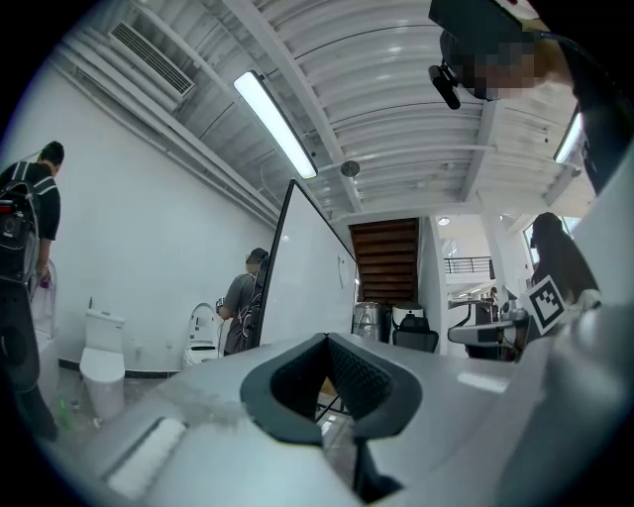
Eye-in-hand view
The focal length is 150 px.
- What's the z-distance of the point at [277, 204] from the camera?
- 2.53 m
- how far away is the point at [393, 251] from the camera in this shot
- 2.86 m
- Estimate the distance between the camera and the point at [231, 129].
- 1.32 m
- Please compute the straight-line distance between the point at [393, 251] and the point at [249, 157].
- 3.00 m
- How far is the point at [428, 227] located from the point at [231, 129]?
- 3.20 m
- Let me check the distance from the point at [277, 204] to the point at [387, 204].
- 1.86 m
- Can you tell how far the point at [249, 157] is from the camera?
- 1.75 m
